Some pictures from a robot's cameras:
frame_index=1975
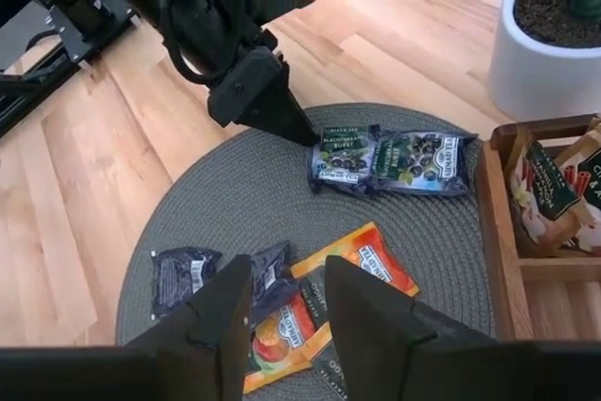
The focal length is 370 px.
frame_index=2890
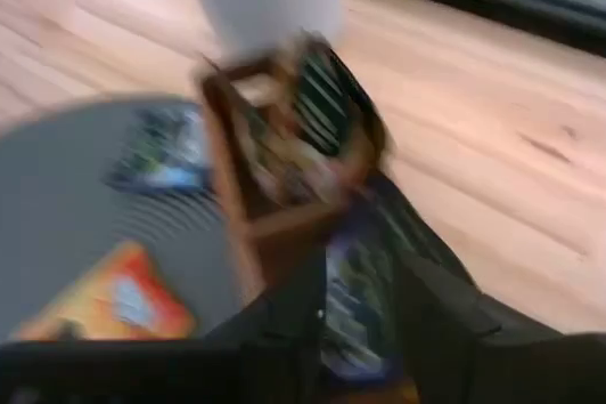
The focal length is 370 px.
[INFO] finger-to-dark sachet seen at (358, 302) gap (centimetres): 2.5
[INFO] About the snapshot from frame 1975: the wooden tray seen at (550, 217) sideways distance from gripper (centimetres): 15.3 to the right
